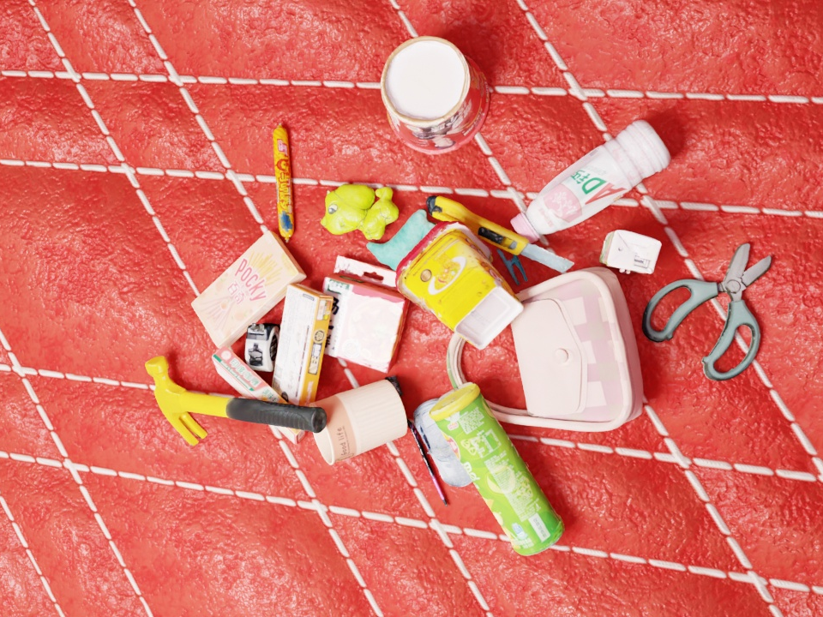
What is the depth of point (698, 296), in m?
0.948
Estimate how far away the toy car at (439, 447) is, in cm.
102.8
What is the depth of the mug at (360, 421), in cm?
102.3
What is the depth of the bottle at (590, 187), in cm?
96.6
